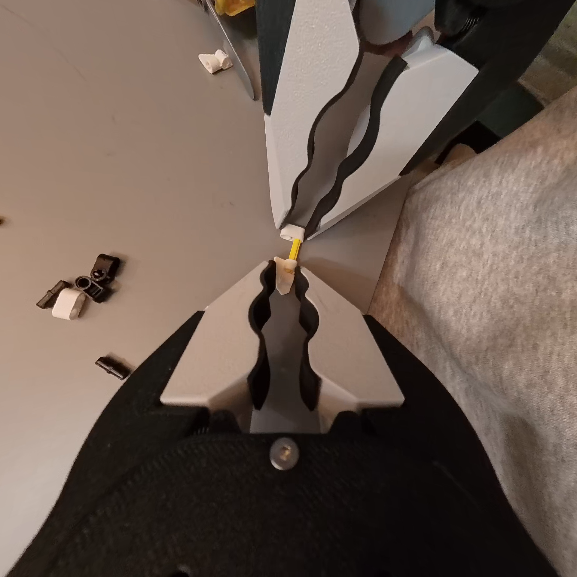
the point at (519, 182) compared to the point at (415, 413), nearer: point at (415, 413)
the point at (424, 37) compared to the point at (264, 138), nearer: point at (424, 37)
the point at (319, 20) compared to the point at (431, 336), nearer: point at (319, 20)
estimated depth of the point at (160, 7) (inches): 6.6
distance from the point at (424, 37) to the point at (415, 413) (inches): 5.0
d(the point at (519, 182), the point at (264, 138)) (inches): 6.2
